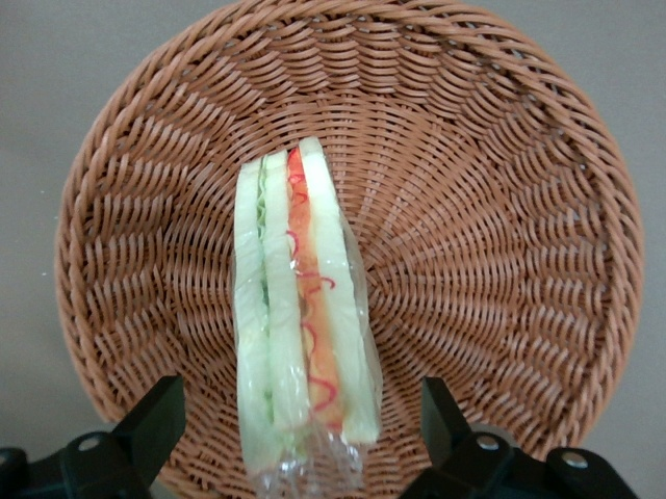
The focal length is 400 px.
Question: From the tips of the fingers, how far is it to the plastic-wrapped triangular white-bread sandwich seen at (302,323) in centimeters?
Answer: Close to 3.0 cm.

